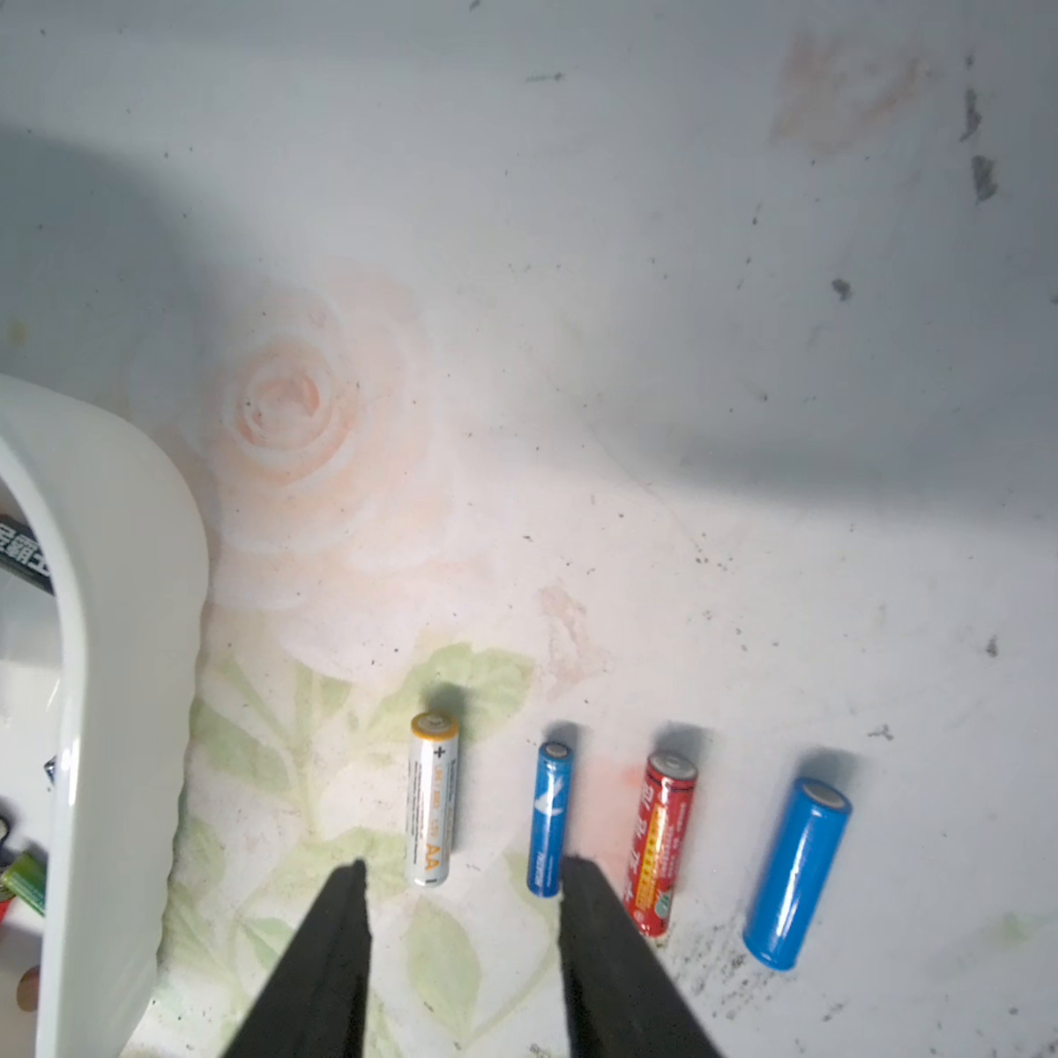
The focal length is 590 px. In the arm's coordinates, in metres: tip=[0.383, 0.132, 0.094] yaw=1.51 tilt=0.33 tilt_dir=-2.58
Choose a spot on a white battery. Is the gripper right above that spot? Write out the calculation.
White battery: at (432, 795)
Spot straight below the gripper: (504, 670)
Error right in the picture ~ -0.018 m
Error up in the picture ~ -0.033 m
Picture right, in the arm's axes = (cos(yaw), sin(yaw)) = (cos(1.51), sin(1.51)) = (0.061, 0.998)
Picture up, in the arm's axes = (-sin(yaw), cos(yaw)) = (-0.998, 0.061)
Move = error right * picture right + error up * picture up = -0.018 * (0.061, 0.998) + (-0.033) * (-0.998, 0.061) = (0.032, -0.020) m
Goal = tip + move = (0.383, 0.132) + (0.032, -0.020) = (0.415, 0.112) m
Length of the move = sqrt(0.032**2 + (-0.020)**2) = 0.038 m
Lined up (within 0.02 m)? 0.038 >= 0.02, so no
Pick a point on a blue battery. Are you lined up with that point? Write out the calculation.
Blue battery: at (820, 809)
Spot straight below the gripper: (504, 670)
Error right in the picture ~ 0.085 m
Error up in the picture ~ -0.025 m
Picture right, in the arm's axes = (cos(yaw), sin(yaw)) = (cos(1.51), sin(1.51)) = (0.061, 0.998)
Picture up, in the arm's axes = (-sin(yaw), cos(yaw)) = (-0.998, 0.061)
Move = error right * picture right + error up * picture up = 0.085 * (0.061, 0.998) + (-0.025) * (-0.998, 0.061) = (0.030, 0.083) m
Goal = tip + move = (0.383, 0.132) + (0.030, 0.083) = (0.413, 0.215) m
Length of the move = sqrt(0.030**2 + 0.083**2) = 0.088 m
Lined up (within 0.02 m)? 0.088 >= 0.02, so no
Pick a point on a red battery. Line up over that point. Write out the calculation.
Red battery: at (666, 791)
Spot straight below the gripper: (504, 670)
Error right in the picture ~ 0.046 m
Error up in the picture ~ -0.024 m
Picture right, in the arm's axes = (cos(yaw), sin(yaw)) = (cos(1.51), sin(1.51)) = (0.061, 0.998)
Picture up, in the arm's axes = (-sin(yaw), cos(yaw)) = (-0.998, 0.061)
Move = error right * picture right + error up * picture up = 0.046 * (0.061, 0.998) + (-0.024) * (-0.998, 0.061) = (0.027, 0.044) m
Goal = tip + move = (0.383, 0.132) + (0.027, 0.044) = (0.410, 0.176) m
Length of the move = sqrt(0.027**2 + 0.044**2) = 0.052 m
Lined up to begin with (within 0.02 m)? 0.052 >= 0.02, so no
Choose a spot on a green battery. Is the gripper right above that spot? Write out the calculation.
Green battery: at (26, 875)
Spot straight below the gripper: (504, 670)
Error right in the picture ~ -0.171 m
Error up in the picture ~ -0.086 m
Picture right, in the arm's axes = (cos(yaw), sin(yaw)) = (cos(1.51), sin(1.51)) = (0.061, 0.998)
Picture up, in the arm's axes = (-sin(yaw), cos(yaw)) = (-0.998, 0.061)
Move = error right * picture right + error up * picture up = -0.171 * (0.061, 0.998) + (-0.086) * (-0.998, 0.061) = (0.075, -0.176) m
Goal = tip + move = (0.383, 0.132) + (0.075, -0.176) = (0.458, -0.044) m
Length of the move = sqrt(0.075**2 + (-0.176)**2) = 0.191 m
Lined up (within 0.02 m)? 0.191 >= 0.02, so no
